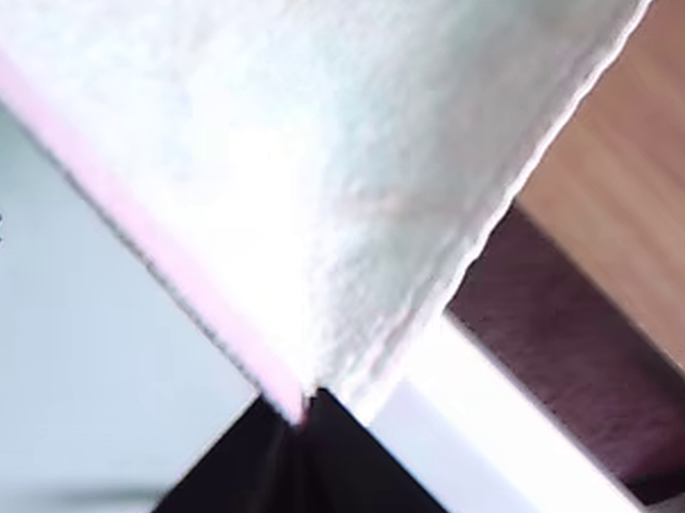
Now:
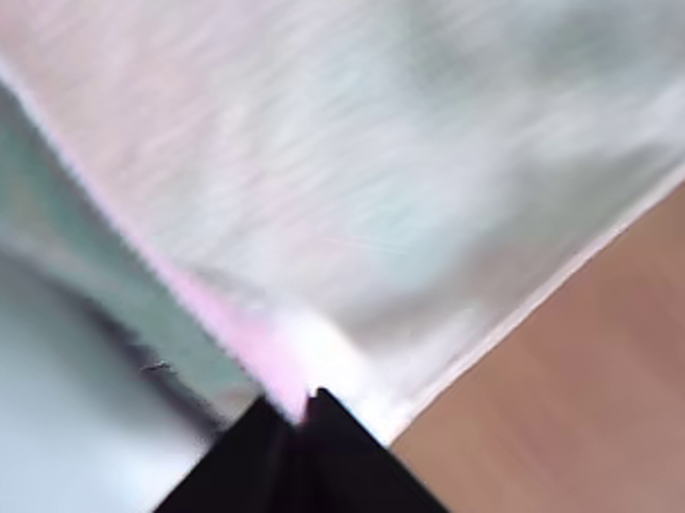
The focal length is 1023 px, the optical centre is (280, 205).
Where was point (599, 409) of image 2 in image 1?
out of view
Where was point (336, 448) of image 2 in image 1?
on the gripper
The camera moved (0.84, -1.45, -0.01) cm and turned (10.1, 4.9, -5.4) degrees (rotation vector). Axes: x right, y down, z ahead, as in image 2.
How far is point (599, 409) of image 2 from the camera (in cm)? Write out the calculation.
Same point in image 1: out of view, so can't triangulate
Depth by eye ≈ 24.6 cm
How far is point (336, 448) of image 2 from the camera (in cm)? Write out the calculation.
Same point in image 1: it moves with the camera, so can't triangulate
Depth by eye ≈ 11.0 cm
